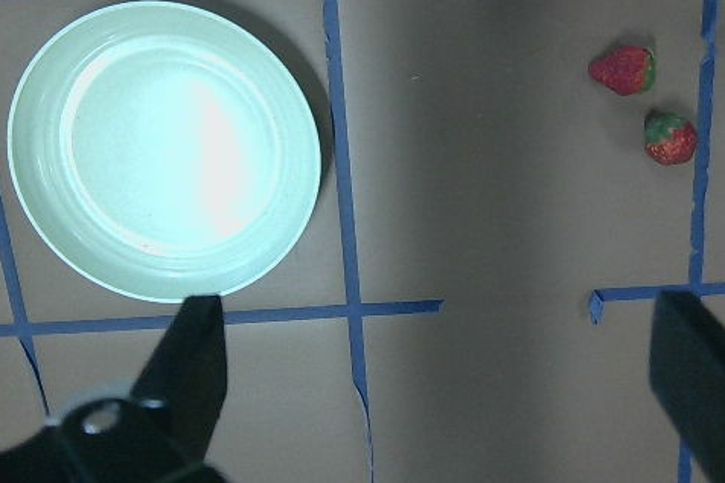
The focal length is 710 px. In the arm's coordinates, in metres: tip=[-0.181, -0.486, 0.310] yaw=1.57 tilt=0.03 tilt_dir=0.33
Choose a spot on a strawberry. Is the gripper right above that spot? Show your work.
Strawberry: pixel (625, 70)
Spot straight below the gripper: (409, 90)
Gap right in the image ≈ 0.129 m
Gap up in the image ≈ 0.014 m
Image right, in the arm's axes = (cos(yaw), sin(yaw)) = (cos(1.57), sin(1.57)) = (0.001, 1.000)
Image up, in the arm's axes = (-sin(yaw), cos(yaw)) = (-1.000, 0.001)
Move = gap right × image right + gap up × image up = 0.129 × (0.001, 1.000) + 0.014 × (-1.000, 0.001) = (-0.014, 0.129) m
New position = tip + move = (-0.181, -0.486) + (-0.014, 0.129) = (-0.195, -0.357) m
Length of the move = √((-0.014)² + 0.129²) = 0.130 m
Lined up (within 0.02 m)? 0.130 ≥ 0.02, so no
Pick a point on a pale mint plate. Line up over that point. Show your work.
Pale mint plate: pixel (165, 142)
Spot straight below the gripper: (409, 90)
Gap right in the image ≈ -0.159 m
Gap up in the image ≈ -0.031 m
Image right, in the arm's axes = (cos(yaw), sin(yaw)) = (cos(1.57), sin(1.57)) = (0.001, 1.000)
Image up, in the arm's axes = (-sin(yaw), cos(yaw)) = (-1.000, 0.001)
Move = gap right × image right + gap up × image up = -0.159 × (0.001, 1.000) + (-0.031) × (-1.000, 0.001) = (0.031, -0.159) m
New position = tip + move = (-0.181, -0.486) + (0.031, -0.159) = (-0.150, -0.645) m
Length of the move = √(0.031² + (-0.159)²) = 0.162 m
Lined up before moving (within 0.02 m)? 0.162 ≥ 0.02, so no
